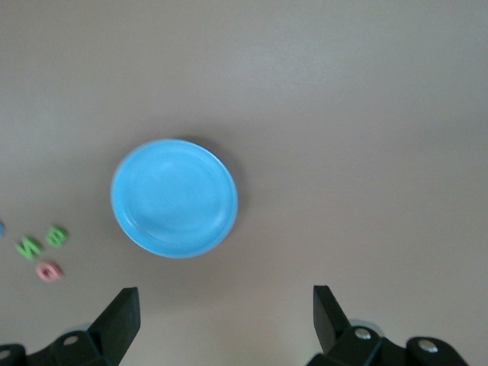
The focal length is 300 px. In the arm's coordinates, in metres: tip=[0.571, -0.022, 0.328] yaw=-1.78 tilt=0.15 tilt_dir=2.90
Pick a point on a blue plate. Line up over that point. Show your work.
Blue plate: at (175, 194)
Spot straight below the gripper: (237, 167)
Error right in the picture ~ -0.103 m
Error up in the picture ~ -0.042 m
Picture right, in the arm's axes = (cos(yaw), sin(yaw)) = (cos(-1.78), sin(-1.78)) = (-0.208, -0.978)
Picture up, in the arm's axes = (-sin(yaw), cos(yaw)) = (0.978, -0.208)
Move = error right * picture right + error up * picture up = -0.103 * (-0.208, -0.978) + (-0.042) * (0.978, -0.208) = (-0.020, 0.109) m
New position = tip + move = (0.571, -0.022) + (-0.020, 0.109) = (0.551, 0.087) m
Length of the move = sqrt((-0.020)**2 + 0.109**2) = 0.111 m
Lined up already (within 0.02 m)? 0.111 >= 0.02, so no
